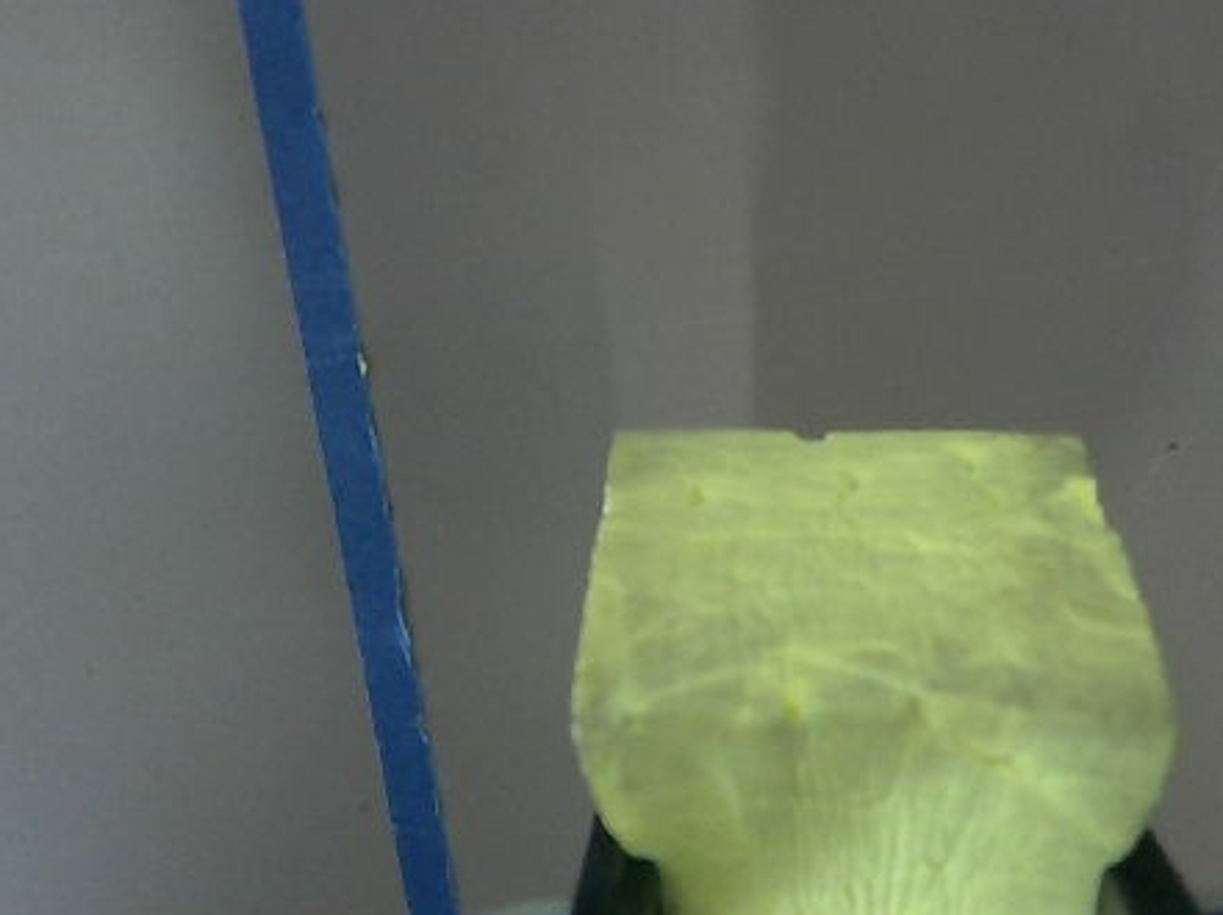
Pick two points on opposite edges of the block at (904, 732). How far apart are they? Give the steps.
Physical size ≈ 5.9 cm
Edges: (572, 732), (1177, 732)
Apparent size = 1177 − 572 = 605 px
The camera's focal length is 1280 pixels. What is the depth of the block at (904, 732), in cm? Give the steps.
Depth = focal length × physical size ÷ apparent size = 1280 × 5.9 ÷ 605 = 12.5 cm
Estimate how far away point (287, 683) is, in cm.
24.3
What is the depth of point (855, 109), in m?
0.22
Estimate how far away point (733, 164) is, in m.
0.22
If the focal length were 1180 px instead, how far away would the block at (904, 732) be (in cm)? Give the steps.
Depth = focal length × physical size ÷ apparent size = 1180 × 5.9 ÷ 605 = 11.5 cm
